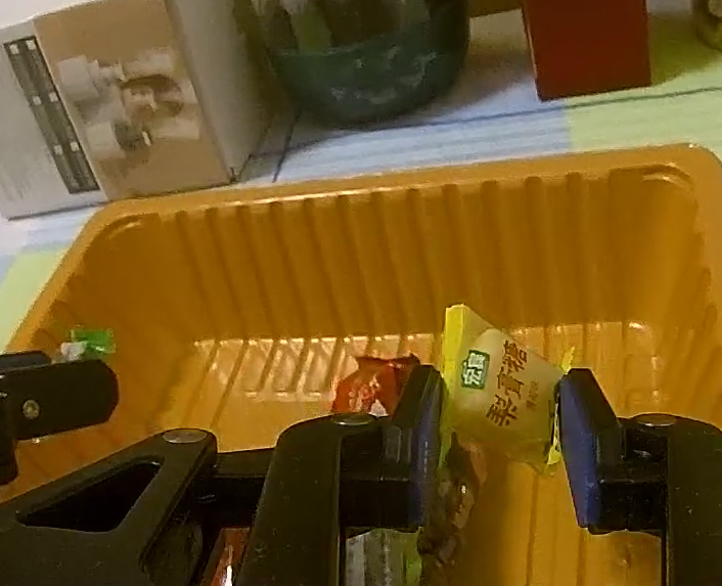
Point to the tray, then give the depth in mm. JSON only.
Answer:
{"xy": [401, 233], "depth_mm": 295}

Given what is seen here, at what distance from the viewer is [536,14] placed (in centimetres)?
37.6

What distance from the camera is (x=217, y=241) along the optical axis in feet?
1.063

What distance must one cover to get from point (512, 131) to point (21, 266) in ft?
1.007

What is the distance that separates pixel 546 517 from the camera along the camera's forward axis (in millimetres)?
240

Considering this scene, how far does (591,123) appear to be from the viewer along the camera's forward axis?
389mm

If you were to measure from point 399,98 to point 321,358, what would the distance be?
173mm

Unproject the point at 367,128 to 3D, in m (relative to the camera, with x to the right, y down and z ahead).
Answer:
(0.003, -0.096, 0.446)

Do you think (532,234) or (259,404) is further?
(259,404)

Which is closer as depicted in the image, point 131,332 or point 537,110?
point 131,332

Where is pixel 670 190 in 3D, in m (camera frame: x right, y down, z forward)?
(0.107, -0.035, 0.249)

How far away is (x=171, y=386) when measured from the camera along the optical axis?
1.115ft

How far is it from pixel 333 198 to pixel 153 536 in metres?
0.230

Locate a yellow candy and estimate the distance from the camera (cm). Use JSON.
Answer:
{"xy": [503, 397], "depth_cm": 14.2}

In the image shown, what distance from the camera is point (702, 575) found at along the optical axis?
2.41 inches

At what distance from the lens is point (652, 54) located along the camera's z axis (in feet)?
1.373

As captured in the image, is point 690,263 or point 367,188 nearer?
point 690,263

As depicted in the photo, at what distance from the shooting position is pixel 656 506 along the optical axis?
0.091 meters

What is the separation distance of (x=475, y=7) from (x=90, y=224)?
0.312 meters
